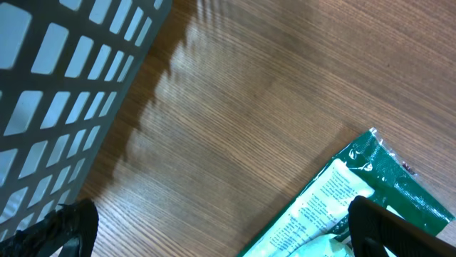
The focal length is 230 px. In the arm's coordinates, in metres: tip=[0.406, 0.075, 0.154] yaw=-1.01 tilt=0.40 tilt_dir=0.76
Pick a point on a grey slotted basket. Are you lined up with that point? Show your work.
Grey slotted basket: at (76, 42)
Going straight down, the gripper lands at: (240, 149)
Offset right in the picture ≈ -0.097 m
Offset up in the picture ≈ 0.082 m
Picture right, in the arm's axes = (cos(yaw), sin(yaw)) = (cos(-1.01), sin(-1.01)) = (0.532, -0.847)
Picture up, in the arm's axes = (-sin(yaw), cos(yaw)) = (0.847, 0.532)
Move = offset right · picture right + offset up · picture up = -0.097 · (0.532, -0.847) + 0.082 · (0.847, 0.532) = (0.018, 0.126) m
New position = tip + move = (0.406, 0.075) + (0.018, 0.126) = (0.424, 0.201) m
Distance to move = √(0.018² + 0.126²) = 0.127 m
Lined up (within 0.02 m)? 0.127 ≥ 0.02, so no
